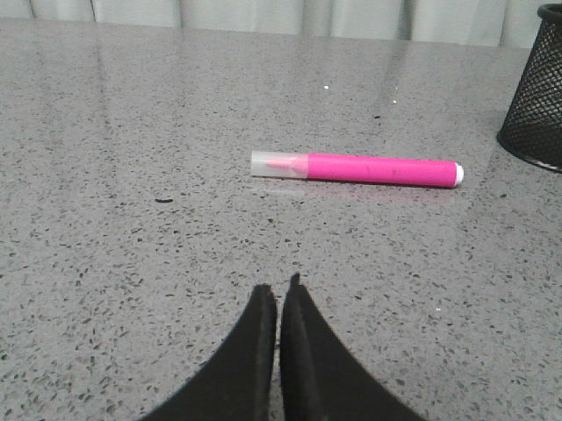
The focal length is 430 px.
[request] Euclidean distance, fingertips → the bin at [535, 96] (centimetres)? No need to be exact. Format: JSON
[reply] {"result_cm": 26}
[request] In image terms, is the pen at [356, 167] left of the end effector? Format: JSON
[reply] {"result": false}
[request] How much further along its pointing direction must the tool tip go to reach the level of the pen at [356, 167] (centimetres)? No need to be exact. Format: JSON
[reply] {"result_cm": 15}
